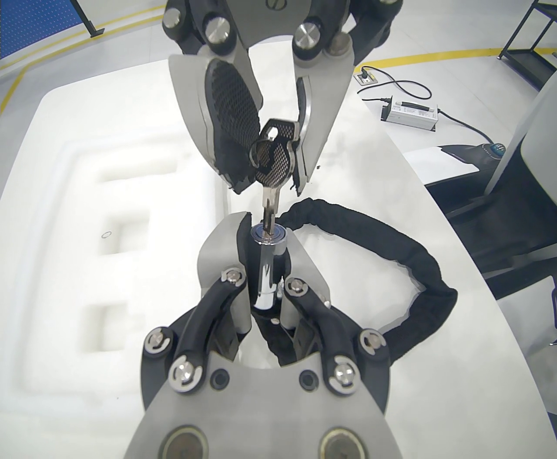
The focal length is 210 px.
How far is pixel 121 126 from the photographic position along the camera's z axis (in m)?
0.326

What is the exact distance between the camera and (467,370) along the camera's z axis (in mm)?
174

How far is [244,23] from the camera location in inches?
3.43

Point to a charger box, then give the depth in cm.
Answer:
(408, 113), 104.8 cm

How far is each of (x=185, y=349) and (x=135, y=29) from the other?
9.631 feet

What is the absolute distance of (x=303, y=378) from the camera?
6.1 centimetres

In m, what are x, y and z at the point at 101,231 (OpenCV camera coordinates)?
(-0.177, -0.003, 0.217)

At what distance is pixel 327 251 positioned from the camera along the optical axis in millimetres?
231

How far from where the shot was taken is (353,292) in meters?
0.211

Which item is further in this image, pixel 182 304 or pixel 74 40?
pixel 74 40

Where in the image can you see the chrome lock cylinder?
(265, 278)

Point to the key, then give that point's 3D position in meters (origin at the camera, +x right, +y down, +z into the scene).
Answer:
[275,152], at (0.004, -0.034, 0.088)

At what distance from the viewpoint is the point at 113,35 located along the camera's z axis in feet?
6.008

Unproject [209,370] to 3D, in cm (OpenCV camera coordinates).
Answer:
(-1.7, 4.1, 6.1)

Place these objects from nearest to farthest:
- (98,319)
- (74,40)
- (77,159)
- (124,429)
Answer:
(124,429) → (98,319) → (77,159) → (74,40)

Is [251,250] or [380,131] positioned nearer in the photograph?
[251,250]

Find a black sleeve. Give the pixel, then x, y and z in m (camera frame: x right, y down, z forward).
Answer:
(420,262), at (0.153, 0.029, 0.201)

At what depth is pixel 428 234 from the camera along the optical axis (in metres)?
0.234

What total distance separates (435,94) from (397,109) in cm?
41.6

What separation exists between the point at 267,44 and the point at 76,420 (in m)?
0.643

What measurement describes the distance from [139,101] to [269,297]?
42.8cm
